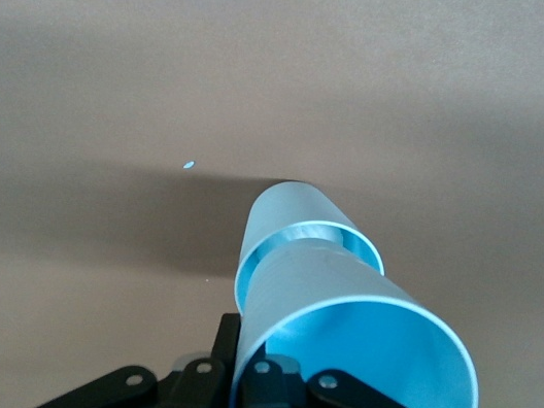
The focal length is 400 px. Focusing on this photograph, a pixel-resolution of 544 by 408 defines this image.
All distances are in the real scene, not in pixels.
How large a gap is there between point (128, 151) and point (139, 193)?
28 mm

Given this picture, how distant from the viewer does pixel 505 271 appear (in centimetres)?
30.7

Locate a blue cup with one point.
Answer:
(347, 357)

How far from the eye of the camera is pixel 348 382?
11.0 centimetres

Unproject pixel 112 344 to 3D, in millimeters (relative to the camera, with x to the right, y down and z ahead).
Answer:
(-123, 108, 306)

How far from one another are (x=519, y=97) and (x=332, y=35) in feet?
0.424

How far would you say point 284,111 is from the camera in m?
0.246

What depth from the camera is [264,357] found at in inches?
4.95

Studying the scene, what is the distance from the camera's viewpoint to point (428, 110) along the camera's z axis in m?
0.253

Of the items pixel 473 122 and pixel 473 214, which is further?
pixel 473 214

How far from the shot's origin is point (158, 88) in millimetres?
235

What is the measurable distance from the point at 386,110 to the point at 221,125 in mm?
104

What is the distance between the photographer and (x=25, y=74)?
0.742 ft

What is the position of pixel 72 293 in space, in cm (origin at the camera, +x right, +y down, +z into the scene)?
(-14.4, 6.4, 28.5)

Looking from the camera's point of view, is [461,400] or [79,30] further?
[79,30]

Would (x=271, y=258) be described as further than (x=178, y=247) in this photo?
No

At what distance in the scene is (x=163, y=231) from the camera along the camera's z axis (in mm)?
272

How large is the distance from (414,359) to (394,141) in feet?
0.489
